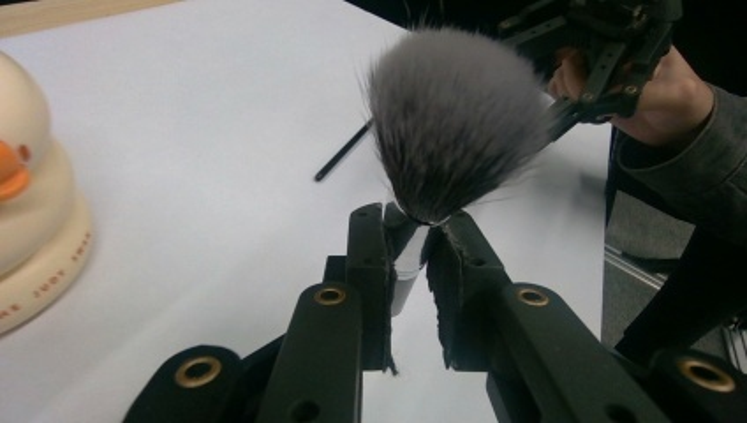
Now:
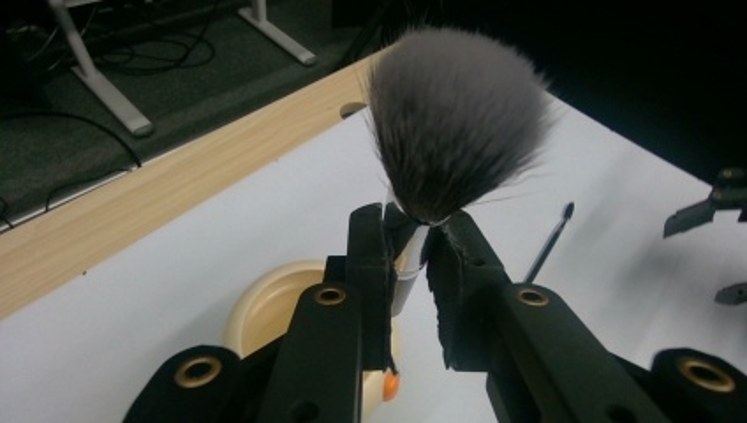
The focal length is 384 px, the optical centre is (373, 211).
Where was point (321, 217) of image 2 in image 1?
[57, 95]
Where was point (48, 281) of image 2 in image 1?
out of view
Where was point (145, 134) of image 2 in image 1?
out of view
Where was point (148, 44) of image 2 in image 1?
out of view
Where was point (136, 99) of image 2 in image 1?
out of view
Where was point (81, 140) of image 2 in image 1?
out of view
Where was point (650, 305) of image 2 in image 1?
hidden
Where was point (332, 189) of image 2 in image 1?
[82, 70]
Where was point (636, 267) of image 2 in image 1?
hidden
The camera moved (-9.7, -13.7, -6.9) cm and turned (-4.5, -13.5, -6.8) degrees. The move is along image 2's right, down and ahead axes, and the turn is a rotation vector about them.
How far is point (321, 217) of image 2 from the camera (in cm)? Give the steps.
In image 1: (57, 95)
Lens distortion: small
Without the rotation = (57, 95) rotated by (4.5, 13.5, 6.8) degrees = (195, 52)
Parallax in y = 52 - 217 = -165 px
Pixels from centre = 52 - 211 = -159 px
Depth = (focal length * move down - pixels from centre * move ahead) / parallax = (384 * (-13.7) - (-159) * (-6.9)) / (-165) = (-5260.8 - 1097.1) / (-165) = -6357.9 / (-165) = 38.5 cm
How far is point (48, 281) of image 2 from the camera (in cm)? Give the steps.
In image 1: out of view, so can't triangulate
Estimated depth ~ 32.5 cm
